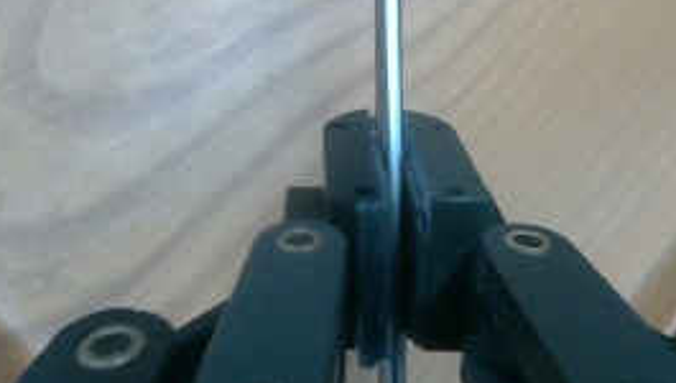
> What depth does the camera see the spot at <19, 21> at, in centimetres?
The spot at <19, 21> sits about 12.0 cm away.
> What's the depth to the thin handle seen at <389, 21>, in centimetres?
I'd estimate 9.7 cm.
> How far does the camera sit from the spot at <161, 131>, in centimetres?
Around 12.4 cm.
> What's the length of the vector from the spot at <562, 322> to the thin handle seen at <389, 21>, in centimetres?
Roughly 5.9 cm.
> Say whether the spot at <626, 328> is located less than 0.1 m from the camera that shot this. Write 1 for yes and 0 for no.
1
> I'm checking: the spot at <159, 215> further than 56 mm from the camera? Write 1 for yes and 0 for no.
1
